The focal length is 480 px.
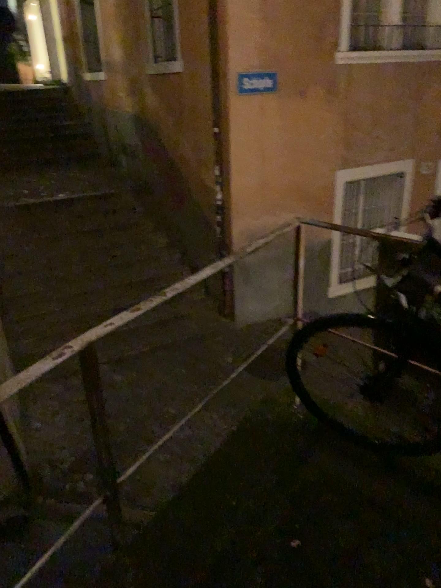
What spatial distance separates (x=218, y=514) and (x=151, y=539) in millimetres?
244

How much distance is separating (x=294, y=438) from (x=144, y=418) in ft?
8.74

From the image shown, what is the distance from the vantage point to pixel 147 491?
3.53 m

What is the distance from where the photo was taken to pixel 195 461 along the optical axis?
381cm

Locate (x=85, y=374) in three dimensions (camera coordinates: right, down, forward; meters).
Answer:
(-0.32, 0.20, 1.14)

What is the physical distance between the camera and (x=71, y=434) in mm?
4348

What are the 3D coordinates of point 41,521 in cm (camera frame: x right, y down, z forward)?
(-115, 150, 312)

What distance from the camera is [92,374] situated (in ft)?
3.74

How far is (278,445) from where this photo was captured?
6.74ft

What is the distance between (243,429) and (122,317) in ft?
3.77

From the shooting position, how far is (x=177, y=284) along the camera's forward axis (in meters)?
1.35

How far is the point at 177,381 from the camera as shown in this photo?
4.97 meters

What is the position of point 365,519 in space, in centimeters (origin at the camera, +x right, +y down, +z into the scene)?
(50, 80, 168)

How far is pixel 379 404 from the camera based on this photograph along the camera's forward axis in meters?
1.96

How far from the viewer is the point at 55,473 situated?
3.84 meters
